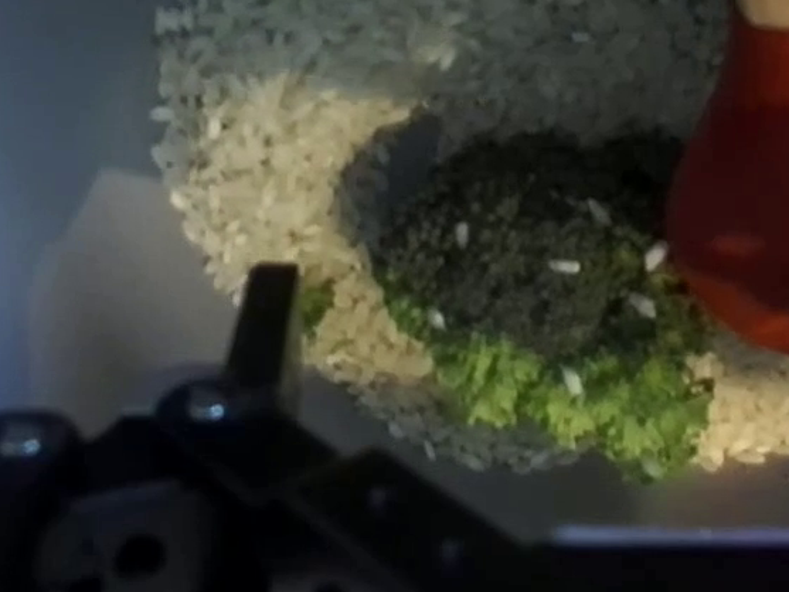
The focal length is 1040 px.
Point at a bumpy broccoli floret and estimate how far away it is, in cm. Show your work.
Pixel: (558, 330)
Endpoints: (391, 311), (692, 304)
Size in pixels = sqrt((692 - 391)**2 + (311 - 304)**2) = 301 px
True size ~ 5.2 cm
Distance = focal length * true size / size in pixels = 1040 * 5.2 / 301 = 18.0 cm
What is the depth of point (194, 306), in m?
0.19
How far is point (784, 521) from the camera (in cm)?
20.7
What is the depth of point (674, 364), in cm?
17.5
